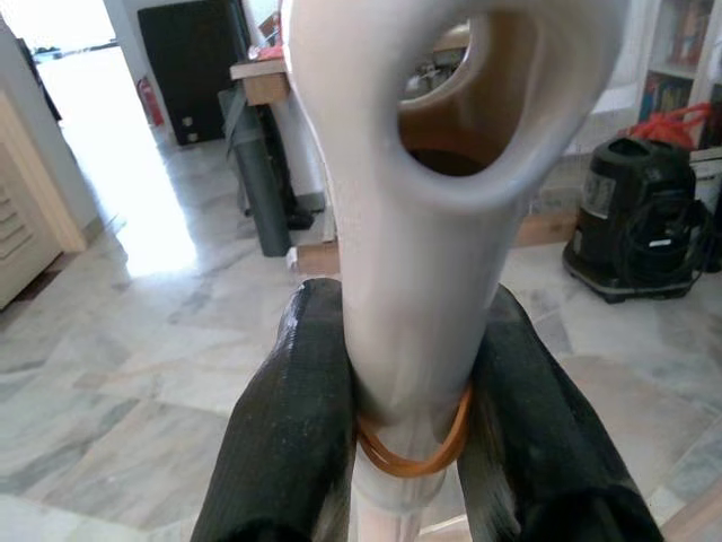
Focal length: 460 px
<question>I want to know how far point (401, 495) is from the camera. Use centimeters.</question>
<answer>9.5 cm</answer>
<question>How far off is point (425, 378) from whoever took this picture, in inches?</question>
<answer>2.6 in</answer>
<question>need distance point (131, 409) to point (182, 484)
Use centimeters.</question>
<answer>31.4 cm</answer>
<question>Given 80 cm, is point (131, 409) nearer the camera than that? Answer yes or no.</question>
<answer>No</answer>
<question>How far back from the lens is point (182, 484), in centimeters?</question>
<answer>97.9 cm</answer>
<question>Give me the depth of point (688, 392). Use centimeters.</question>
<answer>101.3 cm</answer>
